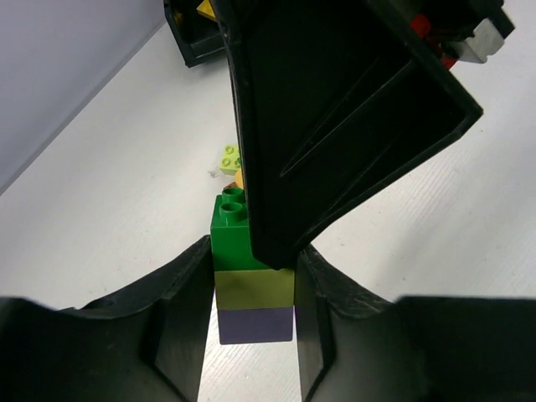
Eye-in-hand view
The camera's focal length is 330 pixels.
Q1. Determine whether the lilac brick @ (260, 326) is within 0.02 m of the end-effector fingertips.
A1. no

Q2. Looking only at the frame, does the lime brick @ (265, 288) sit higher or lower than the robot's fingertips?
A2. lower

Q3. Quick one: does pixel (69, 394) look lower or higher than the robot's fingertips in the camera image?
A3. lower

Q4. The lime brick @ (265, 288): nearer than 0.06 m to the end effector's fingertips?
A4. yes

